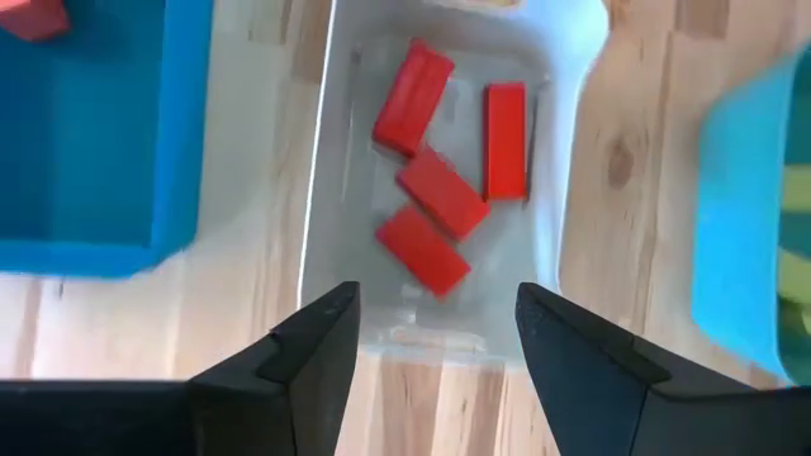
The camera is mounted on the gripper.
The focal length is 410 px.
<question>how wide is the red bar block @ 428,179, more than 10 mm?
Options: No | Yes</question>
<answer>Yes</answer>
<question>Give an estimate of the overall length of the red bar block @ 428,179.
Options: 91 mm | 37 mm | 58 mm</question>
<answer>58 mm</answer>
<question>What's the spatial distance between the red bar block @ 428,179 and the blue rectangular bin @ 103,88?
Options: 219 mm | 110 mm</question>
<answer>219 mm</answer>
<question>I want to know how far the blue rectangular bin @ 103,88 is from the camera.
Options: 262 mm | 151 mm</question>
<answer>262 mm</answer>
